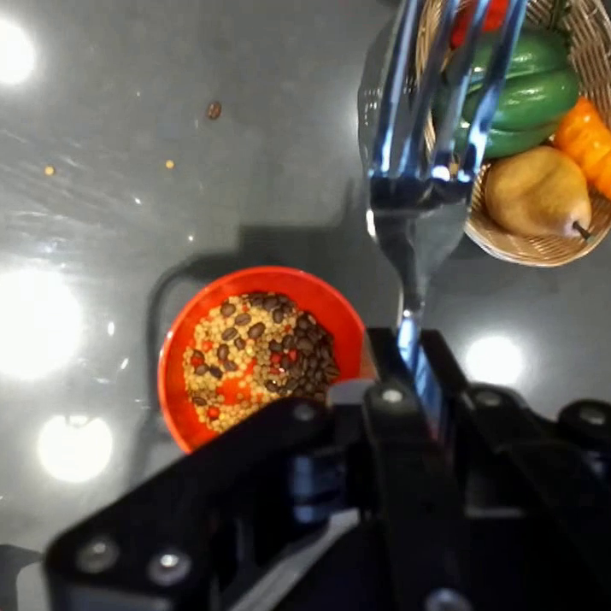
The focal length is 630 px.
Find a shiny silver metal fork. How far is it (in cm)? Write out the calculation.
Location: (420, 193)
Opposite edges: (370, 159), (471, 188)
Apparent span = √((471 − 370)² + (188 − 159)²) = 105 px
Physical span ≈ 2.6 cm
Depth = focal length × physical span / apparent span = 630 × 2.6 / 105 = 15.6 cm
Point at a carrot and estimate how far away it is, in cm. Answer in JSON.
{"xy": [584, 139], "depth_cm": 43.9}
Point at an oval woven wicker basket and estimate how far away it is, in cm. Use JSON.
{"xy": [596, 52], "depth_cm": 45.6}
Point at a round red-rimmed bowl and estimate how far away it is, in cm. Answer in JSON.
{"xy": [303, 287], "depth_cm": 41.7}
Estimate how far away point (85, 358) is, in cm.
42.0
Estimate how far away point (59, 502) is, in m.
0.417
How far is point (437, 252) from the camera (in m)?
0.159
